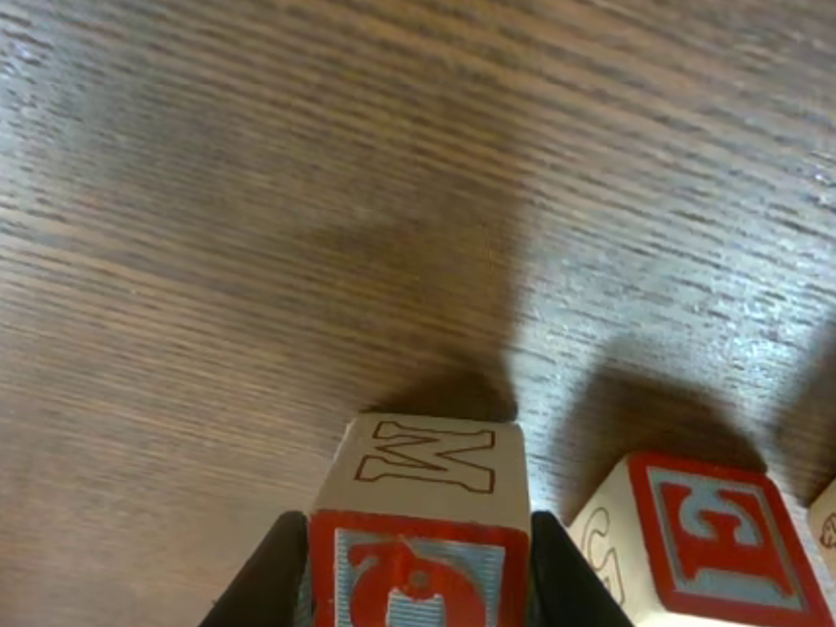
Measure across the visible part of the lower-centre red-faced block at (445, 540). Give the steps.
True size: about 2.8 cm
Endpoints: (308, 540), (529, 540)
Size in pixels = 529 - 308 = 221 px
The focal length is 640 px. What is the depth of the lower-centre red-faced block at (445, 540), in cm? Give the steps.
Distance = focal length * true size / size in pixels = 640 * 2.8 / 221 = 8.1 cm
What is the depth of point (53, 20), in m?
0.070
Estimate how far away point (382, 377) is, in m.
0.105
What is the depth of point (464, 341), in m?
0.099
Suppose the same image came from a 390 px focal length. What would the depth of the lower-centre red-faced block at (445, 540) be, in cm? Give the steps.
Distance = focal length * true size / size in pixels = 390 * 2.8 / 221 = 4.9 cm
